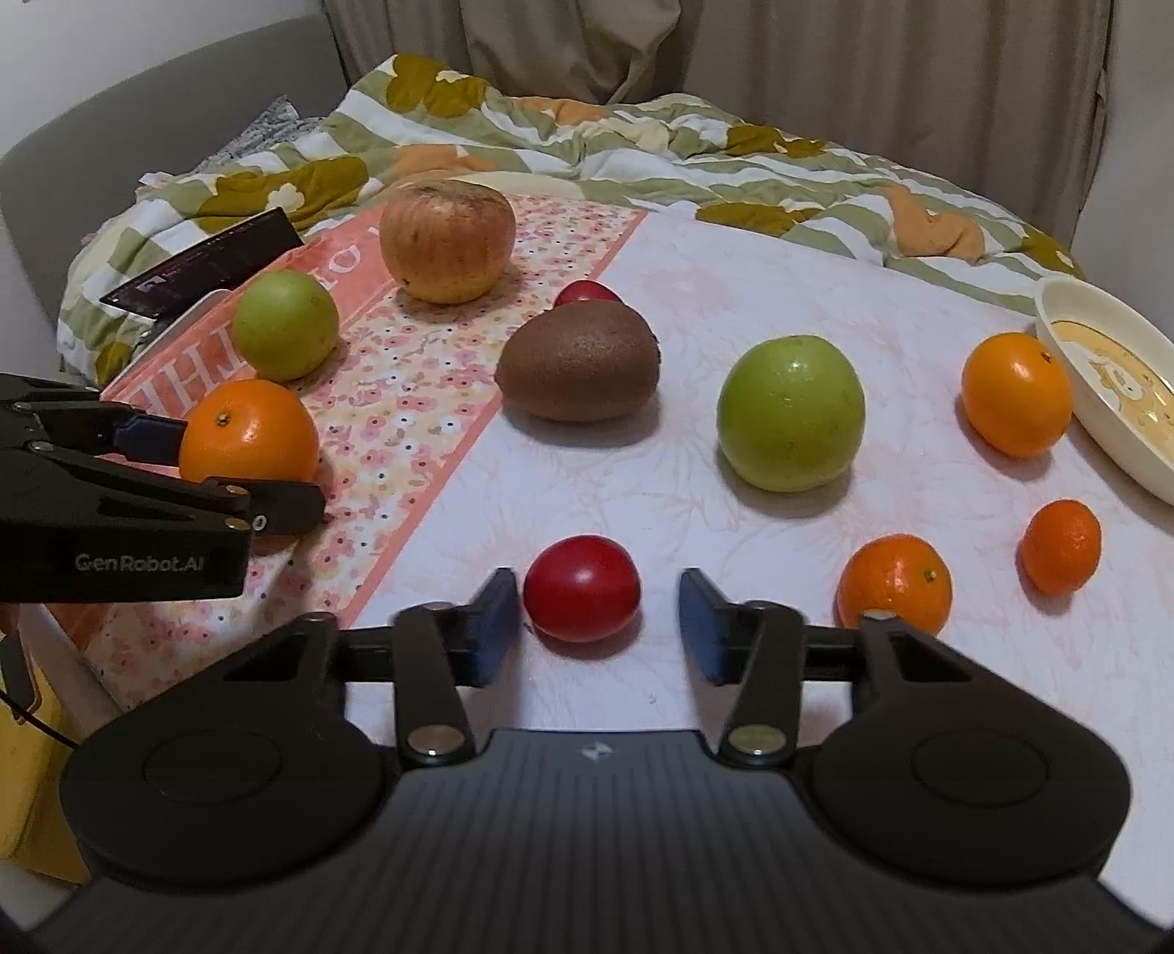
Input: i wonder if the kiwi is wider than 12 cm
Output: No
Input: I'm trying to figure out if the small red tomato or the white tabletop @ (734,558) is closer to the camera. Which?
Output: The small red tomato
Input: Depth estimate for the kiwi, please.
Output: About 19.2 cm
